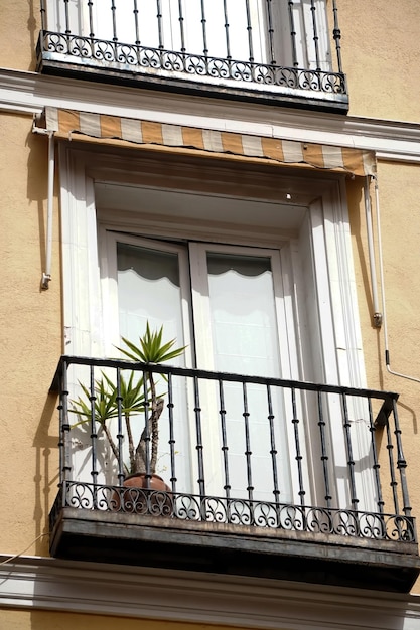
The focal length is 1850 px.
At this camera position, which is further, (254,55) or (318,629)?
(254,55)

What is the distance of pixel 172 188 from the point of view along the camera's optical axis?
12.0 m

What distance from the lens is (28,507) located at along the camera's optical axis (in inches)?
415

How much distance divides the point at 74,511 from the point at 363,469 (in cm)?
195

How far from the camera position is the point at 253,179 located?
12.1 meters

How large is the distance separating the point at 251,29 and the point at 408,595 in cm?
421

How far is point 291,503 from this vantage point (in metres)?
11.2

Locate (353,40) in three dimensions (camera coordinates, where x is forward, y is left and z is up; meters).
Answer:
(12.87, -1.00, 1.91)

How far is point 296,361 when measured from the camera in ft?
38.9

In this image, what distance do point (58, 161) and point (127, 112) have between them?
24.1 inches

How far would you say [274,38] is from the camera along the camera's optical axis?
512 inches

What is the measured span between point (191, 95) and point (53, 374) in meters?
2.30

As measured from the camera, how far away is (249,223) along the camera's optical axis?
40.5 feet

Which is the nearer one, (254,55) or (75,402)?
(75,402)

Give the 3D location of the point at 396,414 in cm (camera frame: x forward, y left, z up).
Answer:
(1112, -112, -60)

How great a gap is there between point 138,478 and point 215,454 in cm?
88

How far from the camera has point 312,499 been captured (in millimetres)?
11258

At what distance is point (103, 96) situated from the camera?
39.2ft

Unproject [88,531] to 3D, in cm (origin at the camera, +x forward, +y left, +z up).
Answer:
(1016, 67, -120)

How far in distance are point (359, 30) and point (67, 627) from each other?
4964mm
